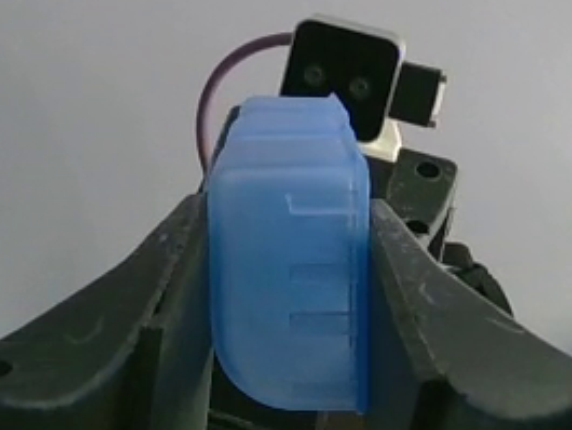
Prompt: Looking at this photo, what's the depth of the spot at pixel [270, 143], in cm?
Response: Around 13.1 cm.

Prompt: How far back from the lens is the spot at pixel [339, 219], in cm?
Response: I'd estimate 12.0 cm.

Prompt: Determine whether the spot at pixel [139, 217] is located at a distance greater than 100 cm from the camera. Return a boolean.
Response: False

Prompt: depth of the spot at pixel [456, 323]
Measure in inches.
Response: It's about 3.5 in away.

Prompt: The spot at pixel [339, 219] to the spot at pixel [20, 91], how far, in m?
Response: Close to 0.646 m.

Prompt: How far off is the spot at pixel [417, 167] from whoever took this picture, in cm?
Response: Around 28.3 cm.

